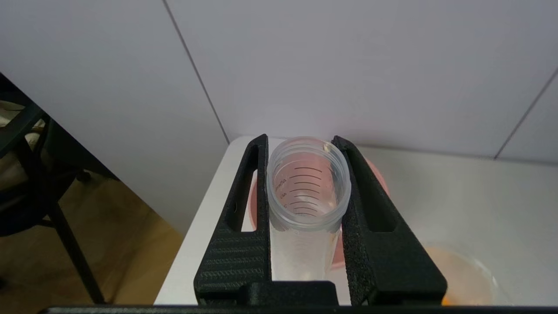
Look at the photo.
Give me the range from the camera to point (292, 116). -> 41.3 cm
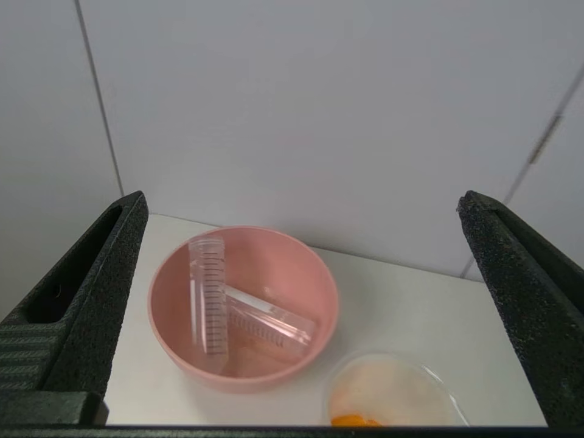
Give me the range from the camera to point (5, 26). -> 33.0 cm
